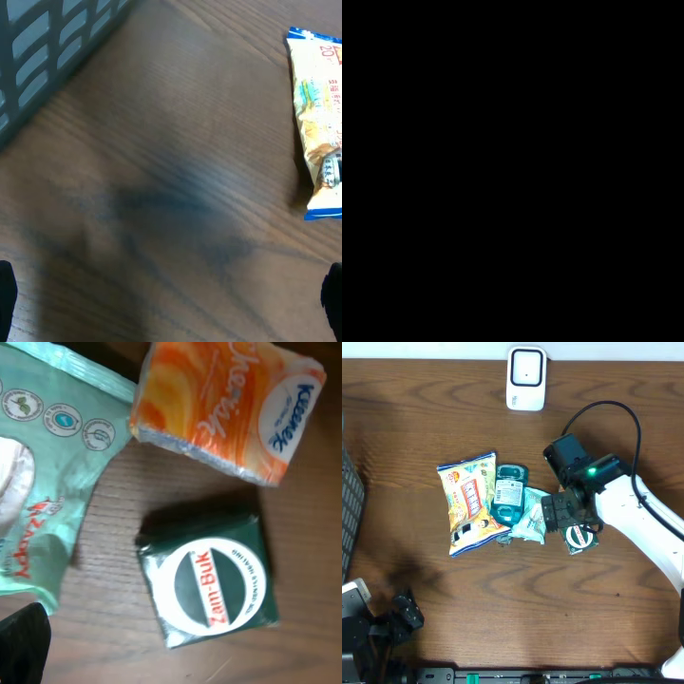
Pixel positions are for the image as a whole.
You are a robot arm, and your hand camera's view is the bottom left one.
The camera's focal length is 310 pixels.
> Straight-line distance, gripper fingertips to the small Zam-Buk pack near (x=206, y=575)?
5.7 centimeters
